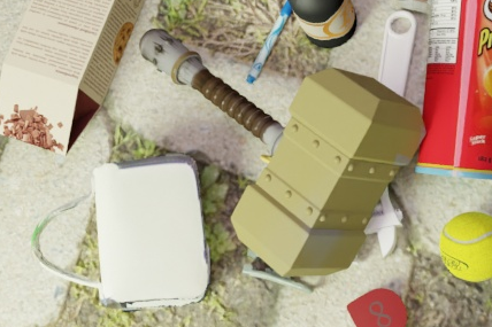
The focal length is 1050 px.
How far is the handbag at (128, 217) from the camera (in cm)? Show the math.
Edges: (31, 243), (206, 243)
Actual size across the view ≈ 17.8 cm
Size in pixels = 206 − 31 = 175 px
Distance from the camera = focal length × actual size / size in pixels = 1050 × 17.8 / 175 = 106.8 cm
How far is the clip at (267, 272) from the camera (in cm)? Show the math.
Edges: (245, 255), (312, 291)
Actual size across the view ≈ 7.6 cm
Size in pixels = √((312 − 245)² + (291 − 255)²) = 76 px
Distance from the camera = focal length × actual size / size in pixels = 1050 × 7.6 / 76 = 105.0 cm
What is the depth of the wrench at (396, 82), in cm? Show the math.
Edges: (400, 9), (382, 255)
Actual size across the view ≈ 25.2 cm
Size in pixels = √((400 − 382)² + (255 − 9)²) = 247 px
Distance from the camera = focal length × actual size / size in pixels = 1050 × 25.2 / 247 = 107.1 cm
